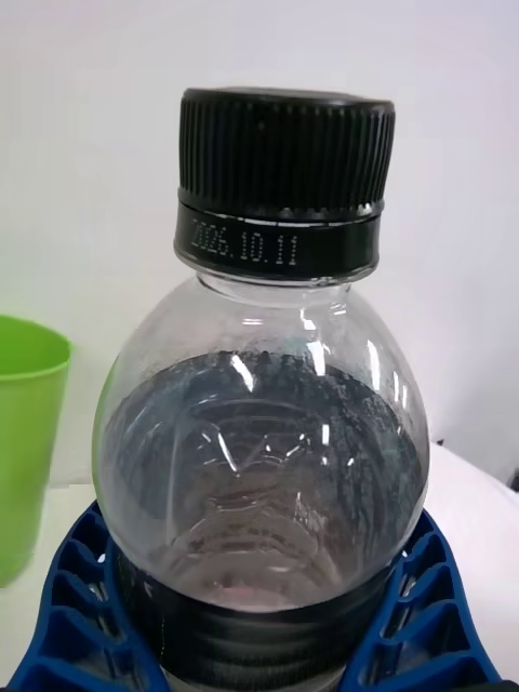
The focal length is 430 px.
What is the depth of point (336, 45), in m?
0.52
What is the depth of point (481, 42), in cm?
62.4
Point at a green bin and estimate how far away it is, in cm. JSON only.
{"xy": [22, 433], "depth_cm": 35.4}
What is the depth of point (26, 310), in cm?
46.0
